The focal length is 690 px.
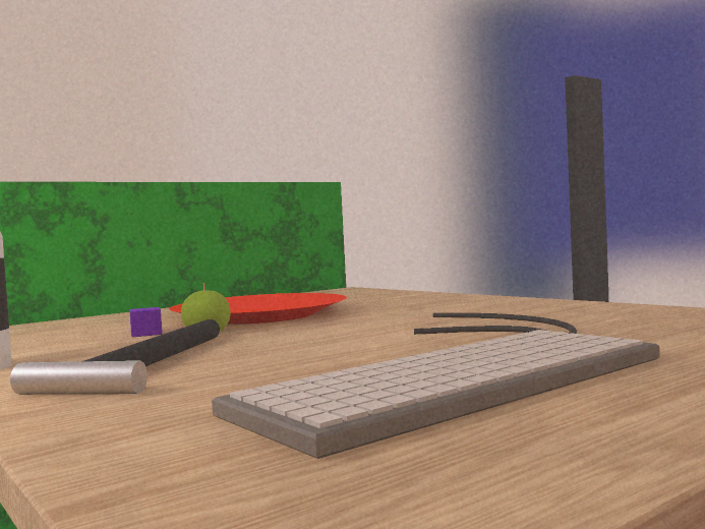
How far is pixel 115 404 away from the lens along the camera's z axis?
21.15 inches

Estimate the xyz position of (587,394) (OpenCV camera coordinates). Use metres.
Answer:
(0.168, 0.093, 0.488)

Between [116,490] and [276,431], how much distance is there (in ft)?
0.319

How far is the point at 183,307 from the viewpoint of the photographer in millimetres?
875

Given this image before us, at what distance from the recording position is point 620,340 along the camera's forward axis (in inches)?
23.63

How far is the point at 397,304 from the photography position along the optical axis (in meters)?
1.129

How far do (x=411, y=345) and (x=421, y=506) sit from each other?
16.71 inches

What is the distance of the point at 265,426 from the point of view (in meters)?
0.423

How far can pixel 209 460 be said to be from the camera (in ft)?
1.278

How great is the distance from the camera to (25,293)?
1.174 metres

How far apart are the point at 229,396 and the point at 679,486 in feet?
0.952

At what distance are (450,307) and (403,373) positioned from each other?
0.549m

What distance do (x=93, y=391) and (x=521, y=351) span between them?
0.356 metres

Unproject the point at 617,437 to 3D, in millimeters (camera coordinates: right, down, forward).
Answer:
(150, 98, 388)

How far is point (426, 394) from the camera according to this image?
444mm

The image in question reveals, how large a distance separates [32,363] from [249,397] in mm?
238

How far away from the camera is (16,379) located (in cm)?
58.0

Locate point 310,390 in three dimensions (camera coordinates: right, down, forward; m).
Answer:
(-0.029, 0.086, 0.474)
